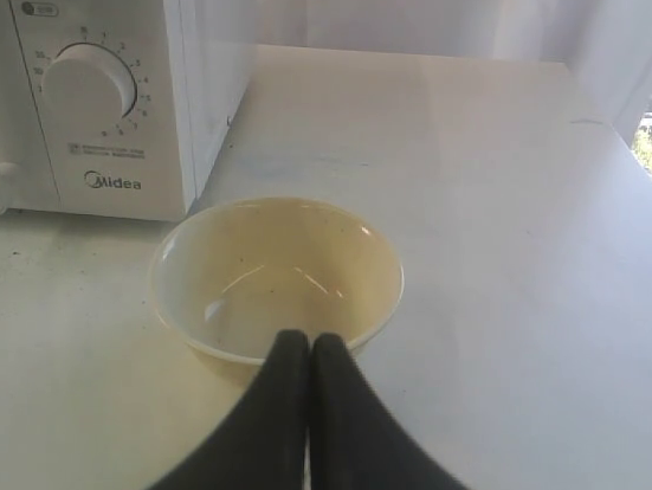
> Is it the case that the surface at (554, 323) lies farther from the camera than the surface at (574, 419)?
yes
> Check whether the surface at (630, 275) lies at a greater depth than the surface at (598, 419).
yes
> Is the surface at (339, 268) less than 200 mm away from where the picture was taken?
no
